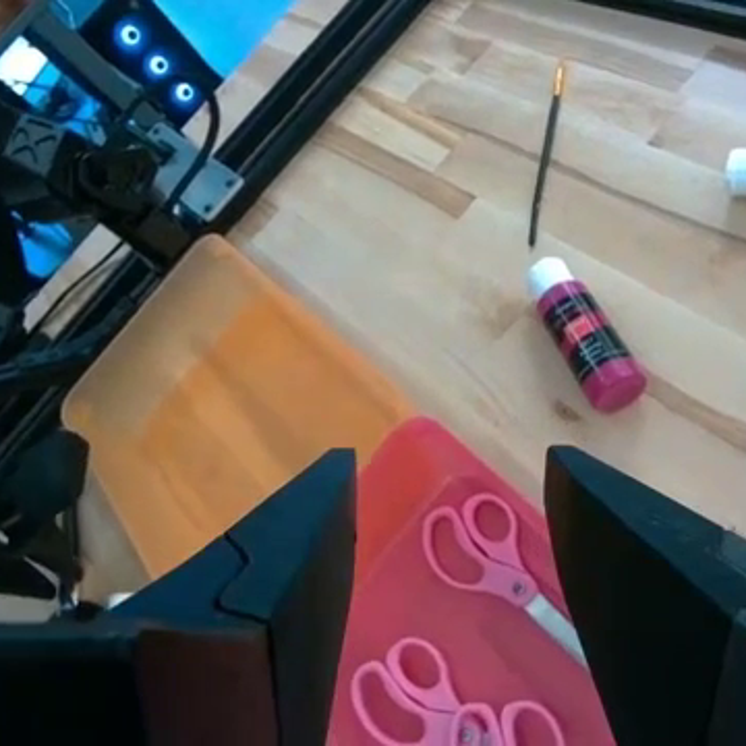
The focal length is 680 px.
Question: Determine whether the pink paint bottle is narrower than 0.6 inches.
Answer: no

Question: Can you estimate how long the pink paint bottle is?
Answer: about 4.1 inches

